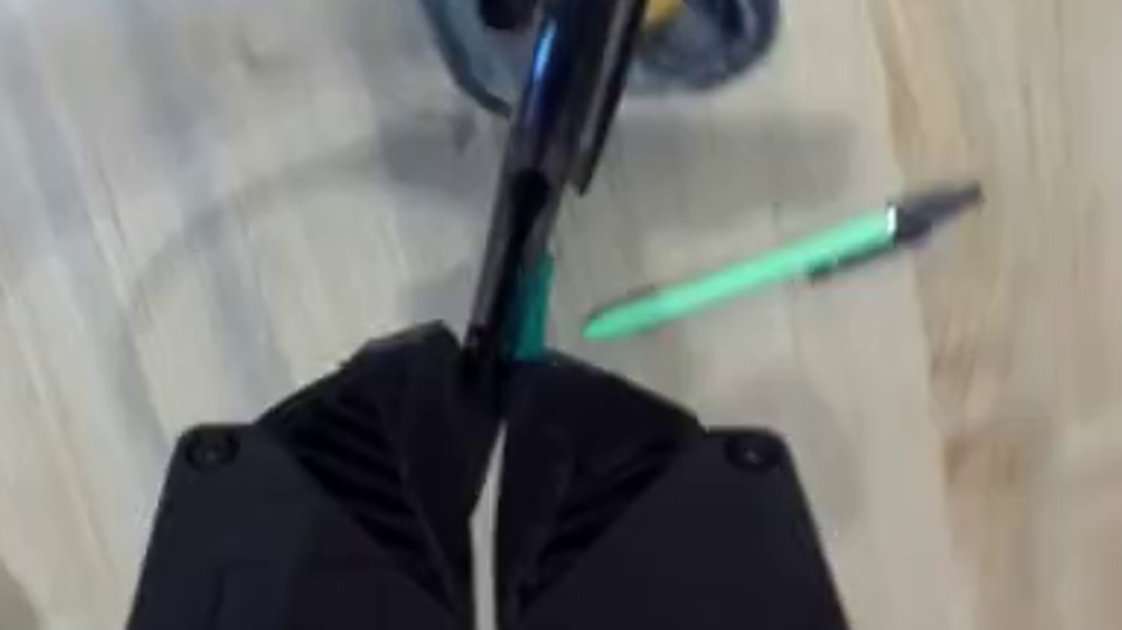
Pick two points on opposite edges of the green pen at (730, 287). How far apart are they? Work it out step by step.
Physical size ≈ 14.5 cm
Endpoints: (592, 339), (979, 194)
Apparent size = √((979 − 592)² + (339 − 194)²) = 413 px
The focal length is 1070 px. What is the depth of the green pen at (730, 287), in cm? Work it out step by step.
Distance = focal length × physical size ÷ apparent size = 1070 × 14.5 ÷ 413 = 37.6 cm
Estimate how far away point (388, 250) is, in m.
0.38
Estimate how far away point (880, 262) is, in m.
0.39
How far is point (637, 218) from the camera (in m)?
0.38
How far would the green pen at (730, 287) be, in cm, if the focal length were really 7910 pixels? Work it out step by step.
Distance = focal length × physical size ÷ apparent size = 7910 × 14.5 ÷ 413 = 277.7 cm
